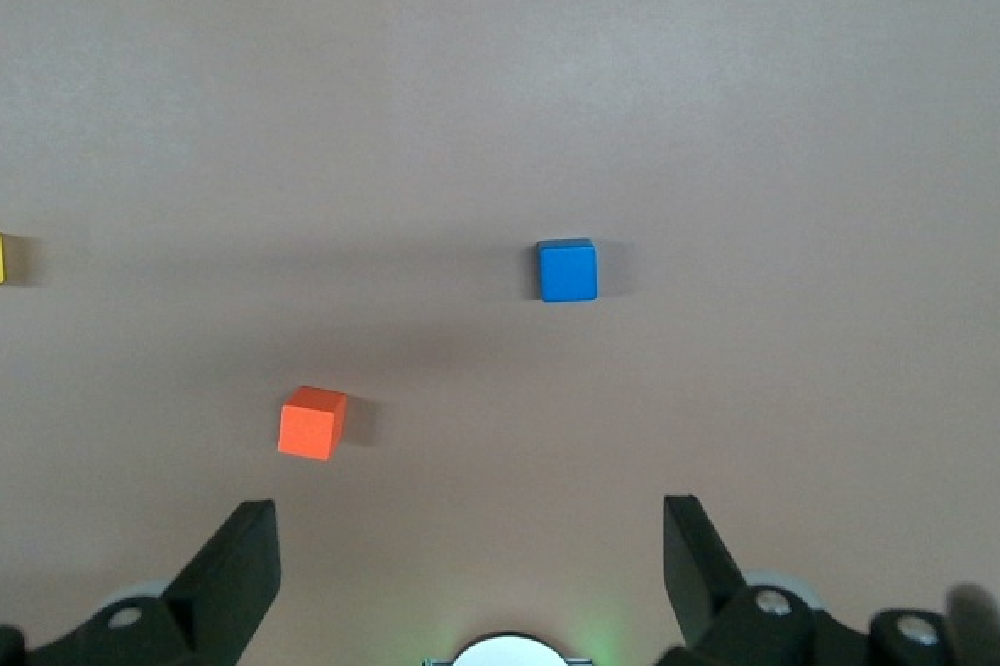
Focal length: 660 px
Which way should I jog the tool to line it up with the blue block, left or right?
right
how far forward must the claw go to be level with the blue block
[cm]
42.2 cm
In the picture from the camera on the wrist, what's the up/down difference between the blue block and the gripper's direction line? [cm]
up by 1.7 cm
